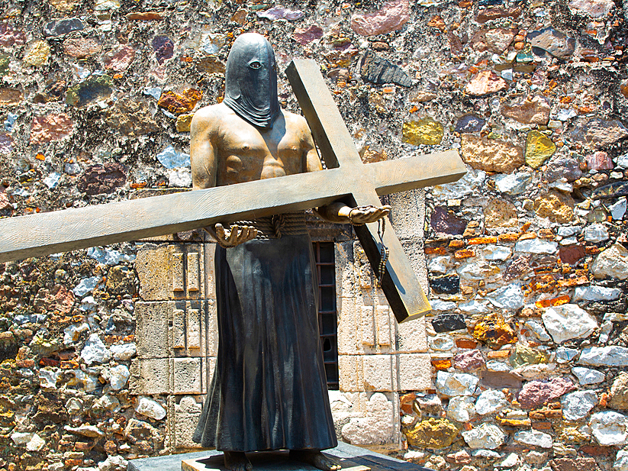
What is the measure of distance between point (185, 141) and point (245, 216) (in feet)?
7.84

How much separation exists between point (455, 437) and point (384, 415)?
49 centimetres

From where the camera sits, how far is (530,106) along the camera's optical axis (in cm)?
474

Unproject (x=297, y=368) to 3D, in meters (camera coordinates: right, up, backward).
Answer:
(-0.06, -0.51, -2.47)

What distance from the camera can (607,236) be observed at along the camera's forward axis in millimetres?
4582

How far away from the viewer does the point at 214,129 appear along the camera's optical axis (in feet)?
8.14

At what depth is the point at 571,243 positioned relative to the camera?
15.1 ft

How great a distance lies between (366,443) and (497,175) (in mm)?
2083

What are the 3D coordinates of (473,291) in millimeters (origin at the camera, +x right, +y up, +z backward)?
(1107, -393, -4546)

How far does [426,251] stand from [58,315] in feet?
8.31

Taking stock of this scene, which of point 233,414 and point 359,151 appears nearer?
point 233,414

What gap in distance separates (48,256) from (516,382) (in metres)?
3.27

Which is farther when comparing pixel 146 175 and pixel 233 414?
pixel 146 175

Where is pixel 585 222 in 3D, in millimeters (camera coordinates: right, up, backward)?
(1897, 90, -4605)

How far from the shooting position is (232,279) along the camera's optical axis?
2507 mm

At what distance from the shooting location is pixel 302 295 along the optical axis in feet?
8.31

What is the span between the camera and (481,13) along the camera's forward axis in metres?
4.80

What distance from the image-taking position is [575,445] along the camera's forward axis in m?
4.39

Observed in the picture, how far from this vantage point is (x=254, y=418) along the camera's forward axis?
244 centimetres

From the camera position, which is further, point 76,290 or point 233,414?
point 76,290

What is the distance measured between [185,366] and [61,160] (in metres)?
1.64
